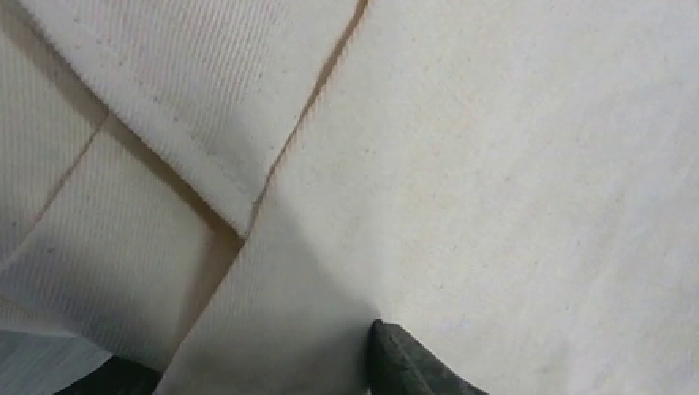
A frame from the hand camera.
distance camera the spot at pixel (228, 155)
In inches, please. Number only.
4.3
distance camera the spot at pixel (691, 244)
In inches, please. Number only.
9.1
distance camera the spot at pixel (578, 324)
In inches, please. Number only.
8.1
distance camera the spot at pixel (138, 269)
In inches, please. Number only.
4.2
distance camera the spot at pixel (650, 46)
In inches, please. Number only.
8.1
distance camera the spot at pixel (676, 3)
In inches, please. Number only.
8.2
